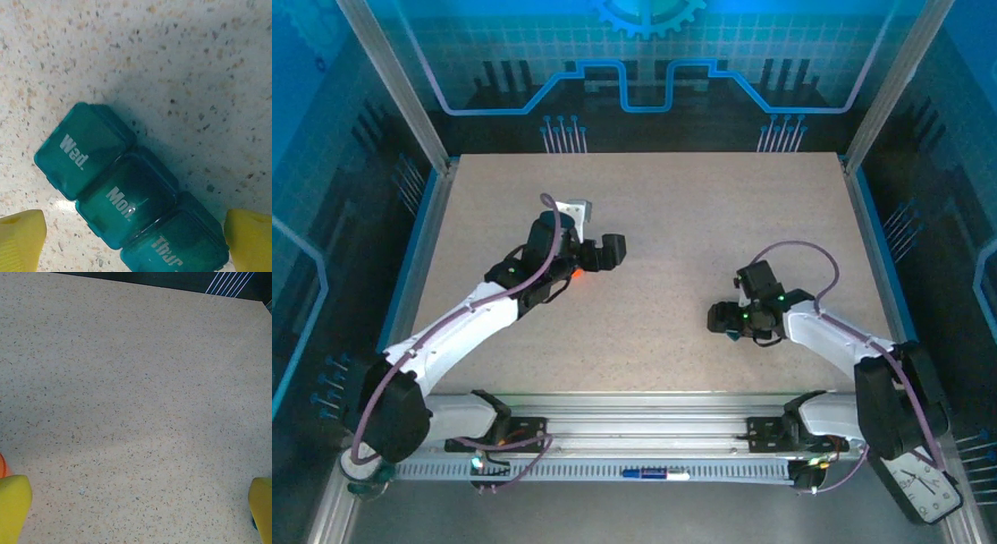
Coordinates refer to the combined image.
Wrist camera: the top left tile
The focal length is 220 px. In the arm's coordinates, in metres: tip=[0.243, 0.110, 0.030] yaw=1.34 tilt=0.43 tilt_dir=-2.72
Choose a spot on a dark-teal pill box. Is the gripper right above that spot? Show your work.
Dark-teal pill box: at (119, 187)
Spot straight below the gripper: (134, 220)
Error right in the picture ≈ -0.006 m
Error up in the picture ≈ 0.015 m
Picture right, in the arm's axes = (cos(yaw), sin(yaw)) = (cos(1.34), sin(1.34)) = (0.229, 0.973)
Picture up, in the arm's axes = (-sin(yaw), cos(yaw)) = (-0.973, 0.229)
Move = error right × picture right + error up × picture up = -0.006 × (0.229, 0.973) + 0.015 × (-0.973, 0.229) = (-0.016, -0.002) m
Goal = tip + move = (0.243, 0.110) + (-0.016, -0.002) = (0.227, 0.108) m
Length of the move = √((-0.016)² + (-0.002)²) = 0.016 m
Lined up (within 0.02 m)? 0.016 < 0.02, so yes
